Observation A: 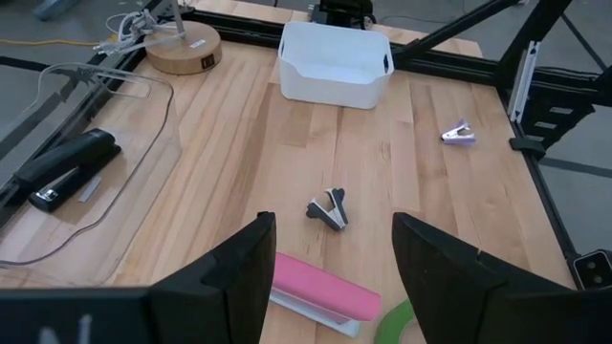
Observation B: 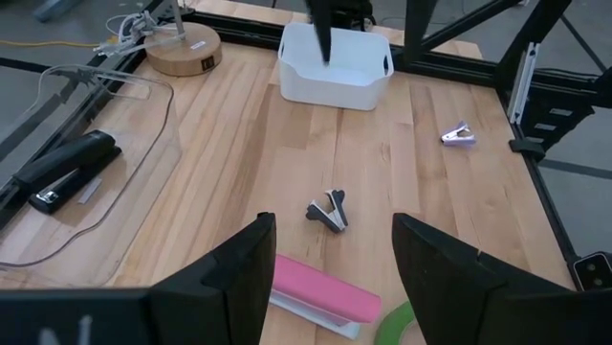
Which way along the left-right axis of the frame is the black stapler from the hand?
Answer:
left
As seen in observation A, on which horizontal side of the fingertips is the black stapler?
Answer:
left
